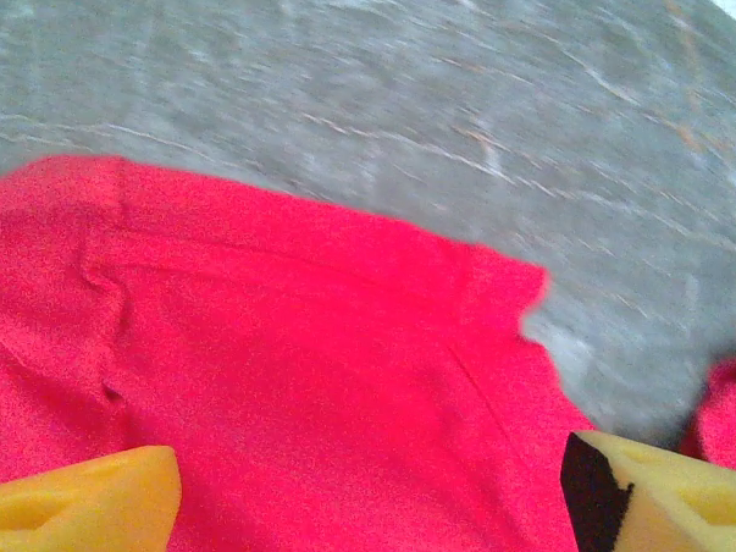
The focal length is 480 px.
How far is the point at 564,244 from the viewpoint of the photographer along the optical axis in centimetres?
18.1

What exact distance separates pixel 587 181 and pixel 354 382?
0.377 feet

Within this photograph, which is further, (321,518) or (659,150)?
(659,150)

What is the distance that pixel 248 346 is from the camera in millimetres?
159

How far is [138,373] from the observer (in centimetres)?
15.2

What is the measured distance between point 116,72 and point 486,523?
0.201m

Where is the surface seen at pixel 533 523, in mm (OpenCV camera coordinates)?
(64, 96, 184)

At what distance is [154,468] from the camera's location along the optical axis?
8.4 centimetres

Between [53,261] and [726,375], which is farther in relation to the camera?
[726,375]

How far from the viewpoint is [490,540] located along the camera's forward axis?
0.181m

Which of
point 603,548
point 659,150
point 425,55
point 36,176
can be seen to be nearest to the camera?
point 603,548

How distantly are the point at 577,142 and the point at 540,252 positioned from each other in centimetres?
4.4

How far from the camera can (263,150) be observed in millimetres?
156

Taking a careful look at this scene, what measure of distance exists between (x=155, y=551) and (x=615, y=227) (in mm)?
181

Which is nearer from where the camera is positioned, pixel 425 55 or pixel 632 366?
pixel 425 55

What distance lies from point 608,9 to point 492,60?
0.170 feet

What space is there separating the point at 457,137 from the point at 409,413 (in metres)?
0.099

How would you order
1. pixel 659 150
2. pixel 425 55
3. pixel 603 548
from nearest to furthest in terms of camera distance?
pixel 603 548, pixel 425 55, pixel 659 150

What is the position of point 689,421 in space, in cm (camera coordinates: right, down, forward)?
(13.3, 6.0, 19.8)

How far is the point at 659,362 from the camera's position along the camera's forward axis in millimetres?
193

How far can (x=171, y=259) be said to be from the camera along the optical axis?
0.152 metres

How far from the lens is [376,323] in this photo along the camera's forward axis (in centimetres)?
16.7

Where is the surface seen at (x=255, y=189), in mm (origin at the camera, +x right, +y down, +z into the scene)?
(-37, -28, 156)
